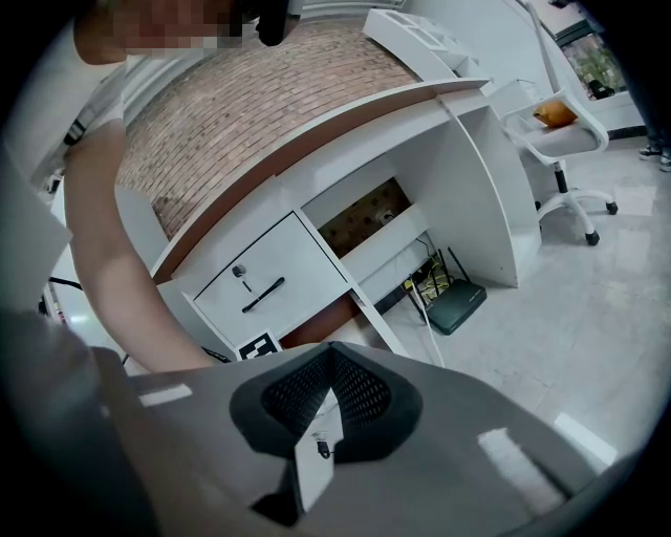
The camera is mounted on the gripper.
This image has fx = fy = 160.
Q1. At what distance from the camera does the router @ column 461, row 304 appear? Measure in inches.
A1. Somewhere near 21.2 inches.

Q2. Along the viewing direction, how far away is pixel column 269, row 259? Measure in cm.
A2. 29.0 centimetres from the camera.

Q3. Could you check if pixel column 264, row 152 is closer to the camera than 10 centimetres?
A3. no

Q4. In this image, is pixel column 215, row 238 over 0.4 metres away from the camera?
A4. no

